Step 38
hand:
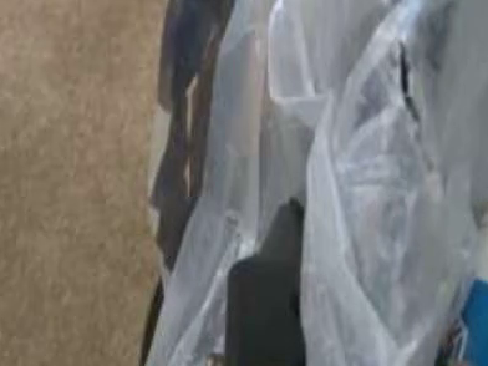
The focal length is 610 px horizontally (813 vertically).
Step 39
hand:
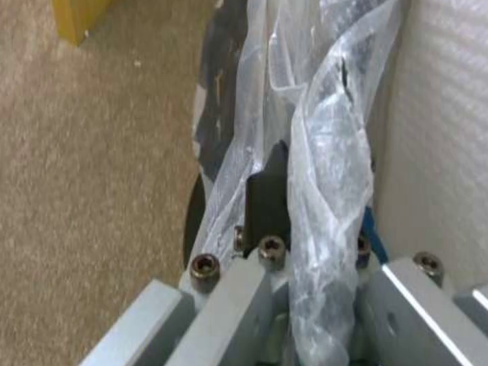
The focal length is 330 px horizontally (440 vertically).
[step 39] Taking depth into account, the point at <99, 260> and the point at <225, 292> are 28 cm apart.
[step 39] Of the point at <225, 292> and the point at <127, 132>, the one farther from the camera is the point at <127, 132>.
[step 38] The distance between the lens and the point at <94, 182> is 45 cm.
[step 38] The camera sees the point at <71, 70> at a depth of 49 cm.
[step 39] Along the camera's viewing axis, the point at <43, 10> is 41 cm out.
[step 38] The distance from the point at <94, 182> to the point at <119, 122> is 5 cm.
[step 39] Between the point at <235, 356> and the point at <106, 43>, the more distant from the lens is the point at <106, 43>.
